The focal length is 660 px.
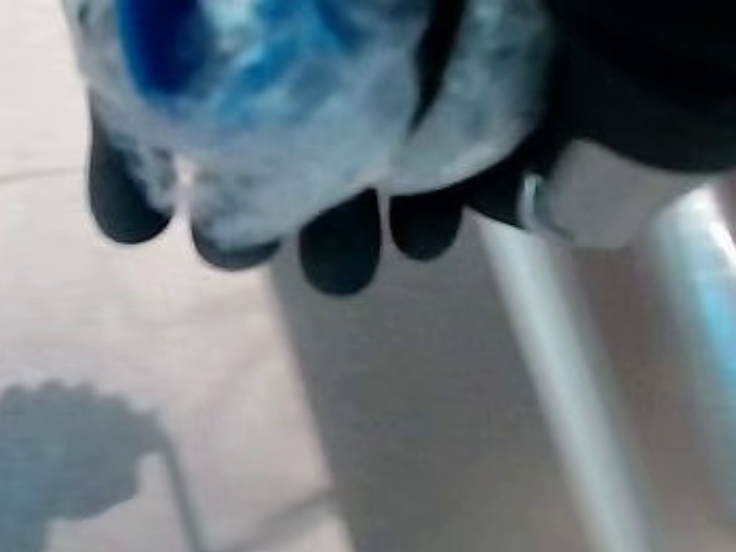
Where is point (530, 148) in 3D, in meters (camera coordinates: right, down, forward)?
(0.025, -0.020, 0.104)

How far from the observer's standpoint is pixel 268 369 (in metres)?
0.55

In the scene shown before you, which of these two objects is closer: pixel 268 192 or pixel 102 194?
pixel 268 192

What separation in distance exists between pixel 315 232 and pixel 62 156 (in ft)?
1.40

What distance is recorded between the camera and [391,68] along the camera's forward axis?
0.253 feet

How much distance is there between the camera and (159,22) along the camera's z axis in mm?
66

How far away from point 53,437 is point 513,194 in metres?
0.43

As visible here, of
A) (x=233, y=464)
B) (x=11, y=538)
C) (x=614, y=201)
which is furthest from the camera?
(x=233, y=464)

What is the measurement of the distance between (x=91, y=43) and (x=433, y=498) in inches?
23.99

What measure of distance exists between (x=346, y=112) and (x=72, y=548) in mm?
453

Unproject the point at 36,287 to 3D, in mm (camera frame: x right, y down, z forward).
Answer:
(-238, 8, 457)

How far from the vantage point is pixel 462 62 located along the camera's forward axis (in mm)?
82

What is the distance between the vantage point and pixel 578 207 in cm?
10.3

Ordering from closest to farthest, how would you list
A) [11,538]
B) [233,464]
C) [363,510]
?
[11,538] < [233,464] < [363,510]

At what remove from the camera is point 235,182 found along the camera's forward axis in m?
0.08

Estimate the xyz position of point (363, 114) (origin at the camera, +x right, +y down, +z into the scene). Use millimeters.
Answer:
(-1, -19, 79)

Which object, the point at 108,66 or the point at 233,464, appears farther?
the point at 233,464

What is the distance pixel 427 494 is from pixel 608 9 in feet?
1.99

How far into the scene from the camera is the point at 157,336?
1.642 ft

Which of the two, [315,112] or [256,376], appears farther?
[256,376]

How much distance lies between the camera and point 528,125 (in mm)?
93

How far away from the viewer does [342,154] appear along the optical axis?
0.08m

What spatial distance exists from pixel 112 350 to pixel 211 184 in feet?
1.43
